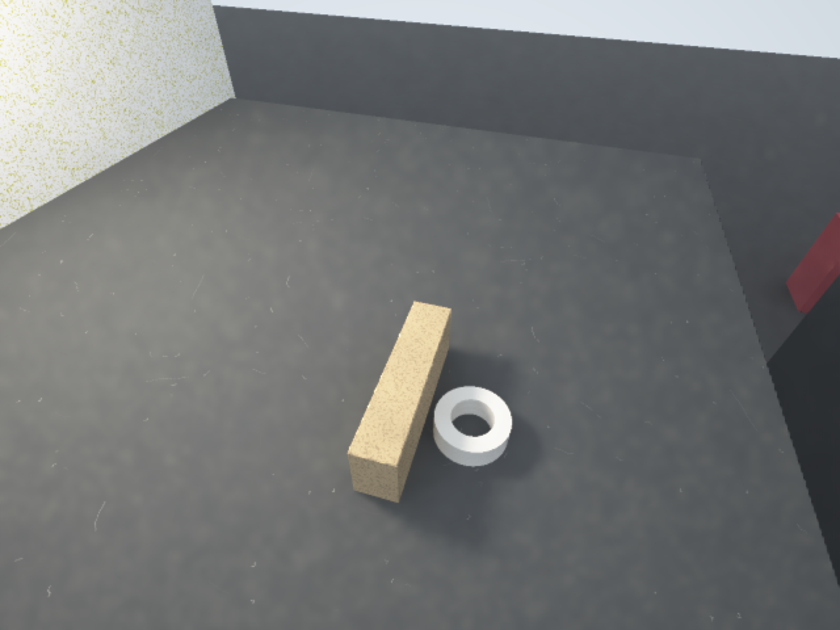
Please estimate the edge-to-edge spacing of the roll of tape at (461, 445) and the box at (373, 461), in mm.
About 7 millimetres
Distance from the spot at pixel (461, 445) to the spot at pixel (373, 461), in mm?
About 69 millimetres
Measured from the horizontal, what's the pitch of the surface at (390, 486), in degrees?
About 90 deg
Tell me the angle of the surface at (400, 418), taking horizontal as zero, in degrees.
About 0 deg
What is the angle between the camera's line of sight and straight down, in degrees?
About 47 deg
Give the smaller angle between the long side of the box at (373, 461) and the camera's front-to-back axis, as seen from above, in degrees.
About 15 deg
